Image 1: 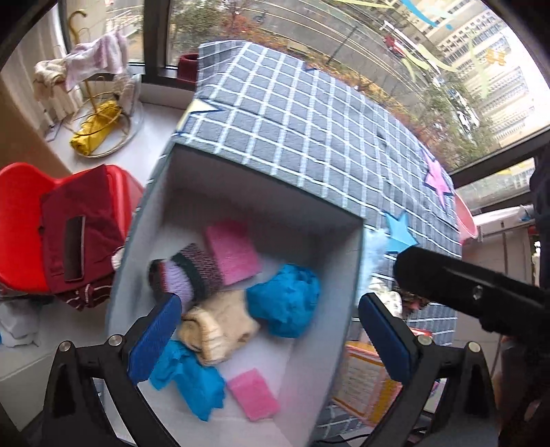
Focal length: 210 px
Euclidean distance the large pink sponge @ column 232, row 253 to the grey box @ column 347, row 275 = 0.130 m.
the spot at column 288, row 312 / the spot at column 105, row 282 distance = 0.440 m.
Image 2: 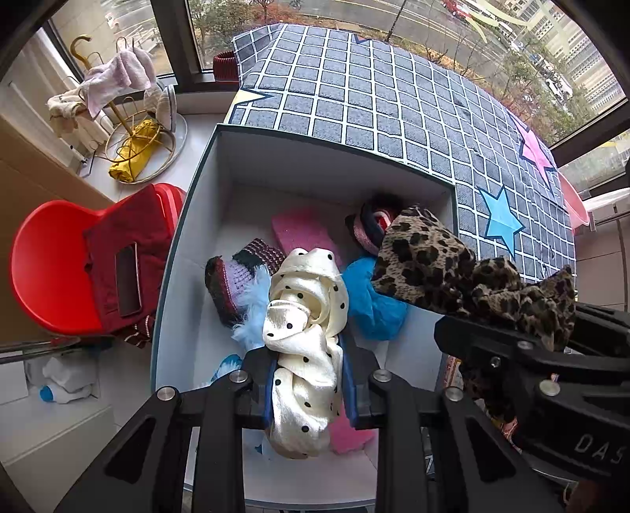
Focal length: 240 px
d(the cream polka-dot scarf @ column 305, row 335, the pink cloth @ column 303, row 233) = 0.158 m.
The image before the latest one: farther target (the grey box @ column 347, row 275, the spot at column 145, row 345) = The grey box @ column 347, row 275.
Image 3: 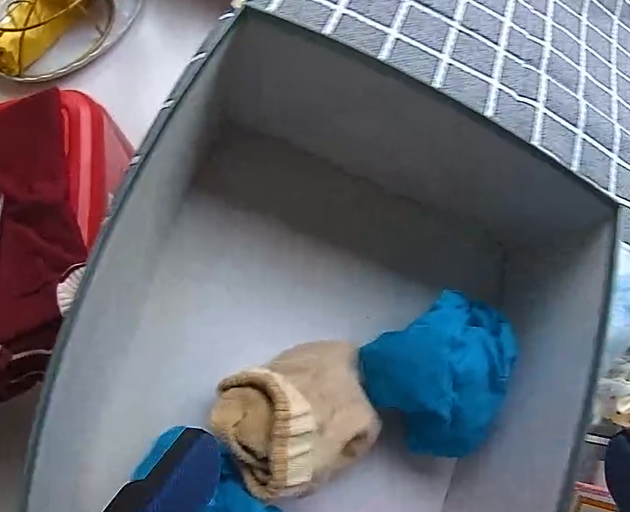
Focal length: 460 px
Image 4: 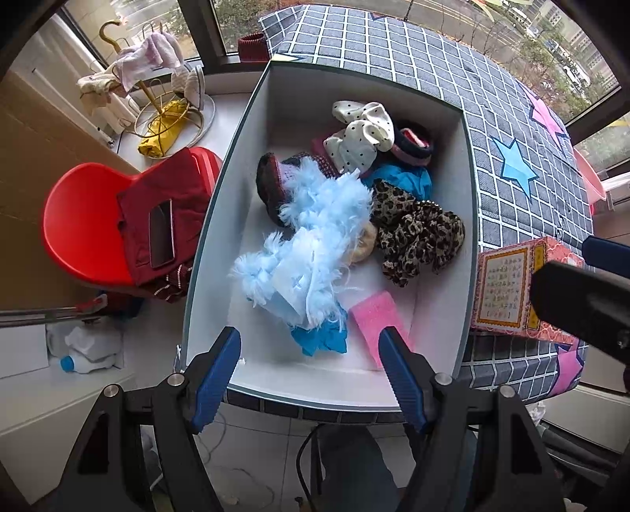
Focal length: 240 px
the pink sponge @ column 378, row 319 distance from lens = 0.239 m.
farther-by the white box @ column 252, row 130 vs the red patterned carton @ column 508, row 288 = 0.040 m.
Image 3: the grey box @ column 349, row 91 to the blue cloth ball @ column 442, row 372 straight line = 0.139 m.
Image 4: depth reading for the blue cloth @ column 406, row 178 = 0.220 m.
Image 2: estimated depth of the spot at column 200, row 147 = 0.844 m.
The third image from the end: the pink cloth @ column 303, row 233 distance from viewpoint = 0.236 m.
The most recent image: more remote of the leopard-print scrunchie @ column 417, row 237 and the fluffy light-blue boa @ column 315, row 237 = The leopard-print scrunchie.
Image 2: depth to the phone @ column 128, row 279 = 0.440 m.
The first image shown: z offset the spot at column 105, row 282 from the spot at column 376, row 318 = 0.292 m.
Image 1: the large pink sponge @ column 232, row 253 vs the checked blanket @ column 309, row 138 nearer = The large pink sponge.
